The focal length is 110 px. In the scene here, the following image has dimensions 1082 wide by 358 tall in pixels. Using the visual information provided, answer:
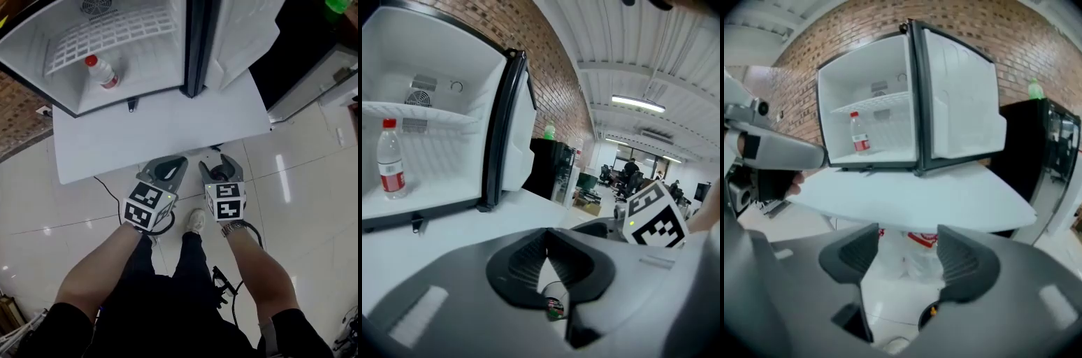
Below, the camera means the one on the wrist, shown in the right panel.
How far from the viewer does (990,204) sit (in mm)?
186

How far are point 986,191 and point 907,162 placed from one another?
25.1 cm

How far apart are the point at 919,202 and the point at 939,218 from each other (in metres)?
0.060

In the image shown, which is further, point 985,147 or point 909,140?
point 909,140

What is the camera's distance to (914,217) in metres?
0.191

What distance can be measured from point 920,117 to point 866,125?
40.1cm

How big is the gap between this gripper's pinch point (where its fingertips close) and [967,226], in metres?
0.124

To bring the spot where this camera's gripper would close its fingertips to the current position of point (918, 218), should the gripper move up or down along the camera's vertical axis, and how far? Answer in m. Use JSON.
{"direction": "down", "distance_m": 0.026}

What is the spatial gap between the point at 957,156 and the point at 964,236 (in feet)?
0.789

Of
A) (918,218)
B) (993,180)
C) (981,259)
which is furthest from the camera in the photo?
(993,180)

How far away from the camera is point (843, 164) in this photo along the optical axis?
1.356 feet

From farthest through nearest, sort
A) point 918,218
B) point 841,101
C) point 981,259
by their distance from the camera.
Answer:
point 841,101, point 918,218, point 981,259

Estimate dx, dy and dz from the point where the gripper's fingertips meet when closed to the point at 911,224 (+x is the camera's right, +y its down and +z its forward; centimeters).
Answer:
(1.8, 3.2, 6.9)

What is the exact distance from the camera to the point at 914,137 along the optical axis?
30.5 centimetres

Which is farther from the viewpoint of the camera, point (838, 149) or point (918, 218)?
point (838, 149)

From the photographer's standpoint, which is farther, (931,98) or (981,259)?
(931,98)

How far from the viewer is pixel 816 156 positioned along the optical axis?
0.081m

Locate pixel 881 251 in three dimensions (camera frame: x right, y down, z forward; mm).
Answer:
(-103, 347, 443)

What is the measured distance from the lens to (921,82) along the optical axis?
195mm

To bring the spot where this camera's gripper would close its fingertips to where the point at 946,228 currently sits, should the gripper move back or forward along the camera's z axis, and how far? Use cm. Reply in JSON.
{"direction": "back", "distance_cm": 2.7}

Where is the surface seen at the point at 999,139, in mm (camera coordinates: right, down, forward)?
(376, -153, 307)

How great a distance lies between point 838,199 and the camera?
0.874 ft

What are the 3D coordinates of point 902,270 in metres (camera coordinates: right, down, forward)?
(-0.007, 0.587, 0.561)

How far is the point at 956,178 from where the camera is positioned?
307 mm

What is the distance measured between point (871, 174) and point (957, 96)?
38.9 cm

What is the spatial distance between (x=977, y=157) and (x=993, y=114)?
0.644 ft

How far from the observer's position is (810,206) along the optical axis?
0.243 m
